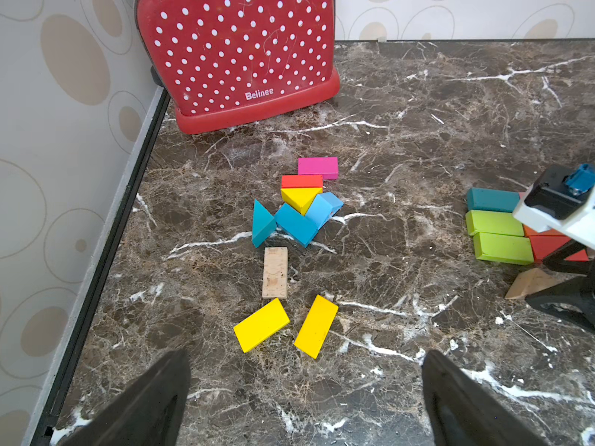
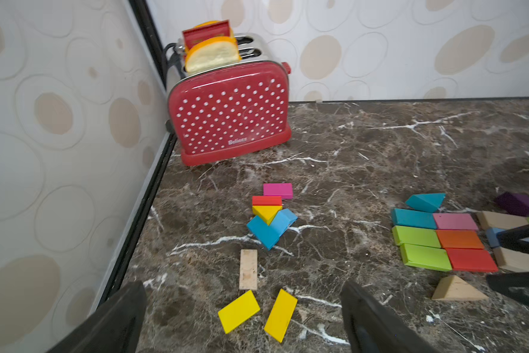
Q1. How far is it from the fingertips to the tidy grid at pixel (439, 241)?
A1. 41.2 cm

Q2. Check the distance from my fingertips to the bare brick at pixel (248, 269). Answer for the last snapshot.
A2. 26.3 cm

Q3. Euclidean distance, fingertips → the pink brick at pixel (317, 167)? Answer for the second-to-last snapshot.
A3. 30.5 cm

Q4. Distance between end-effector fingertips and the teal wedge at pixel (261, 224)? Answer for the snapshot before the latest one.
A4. 24.0 cm

